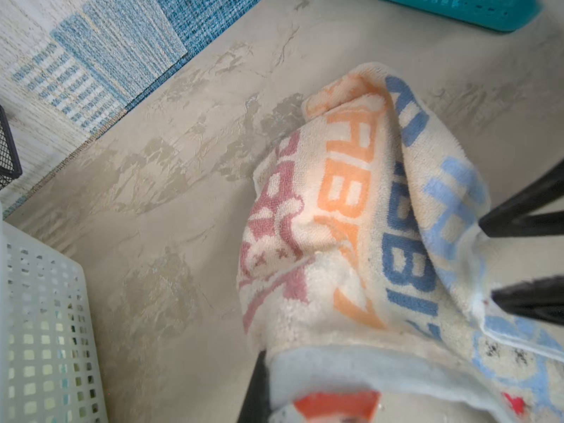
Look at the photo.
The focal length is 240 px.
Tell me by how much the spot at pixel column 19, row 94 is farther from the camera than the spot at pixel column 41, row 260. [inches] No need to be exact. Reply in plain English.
Estimated 3 in.
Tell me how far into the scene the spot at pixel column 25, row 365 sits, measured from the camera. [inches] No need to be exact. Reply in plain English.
It's about 6 in away.
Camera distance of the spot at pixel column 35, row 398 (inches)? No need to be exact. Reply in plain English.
Roughly 6 in.
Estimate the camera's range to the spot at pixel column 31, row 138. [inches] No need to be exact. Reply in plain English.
Roughly 13 in from the viewpoint.
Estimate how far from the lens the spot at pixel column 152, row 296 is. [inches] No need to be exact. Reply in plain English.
I'd say 9 in.
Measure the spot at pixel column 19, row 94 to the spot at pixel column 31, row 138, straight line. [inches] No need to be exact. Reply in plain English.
I'd say 2 in.
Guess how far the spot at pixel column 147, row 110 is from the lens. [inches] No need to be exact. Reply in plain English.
The camera is 13 in from the spot at pixel column 147, row 110.
